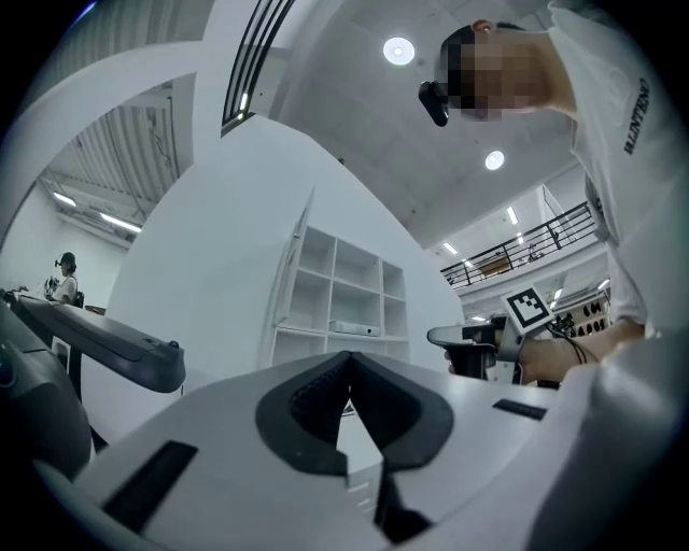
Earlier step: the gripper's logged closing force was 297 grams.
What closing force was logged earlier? The logged closing force was 297 grams.
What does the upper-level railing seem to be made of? The railing seems to be made of dark metal.
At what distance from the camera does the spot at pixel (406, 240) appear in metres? 2.21 meters
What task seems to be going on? Operating hand-held grippers near a shelf unit
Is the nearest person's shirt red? No, the nearest person's shirt is white.
